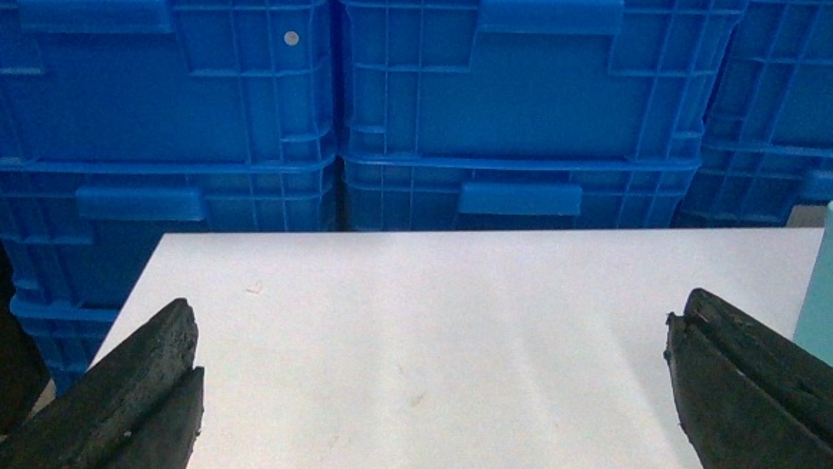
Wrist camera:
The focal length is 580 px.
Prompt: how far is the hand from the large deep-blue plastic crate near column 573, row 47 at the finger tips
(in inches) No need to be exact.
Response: 16 inches, roughly.

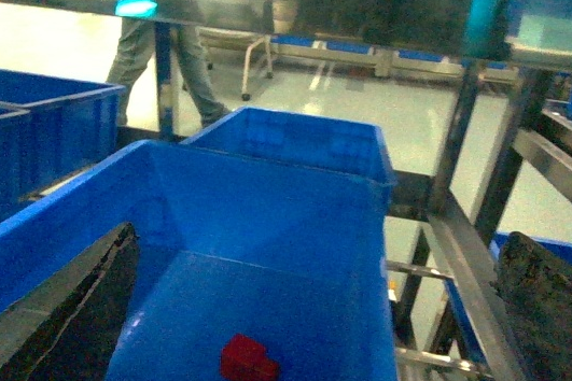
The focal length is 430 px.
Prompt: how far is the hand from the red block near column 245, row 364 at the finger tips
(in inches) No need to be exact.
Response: 15 inches, roughly.

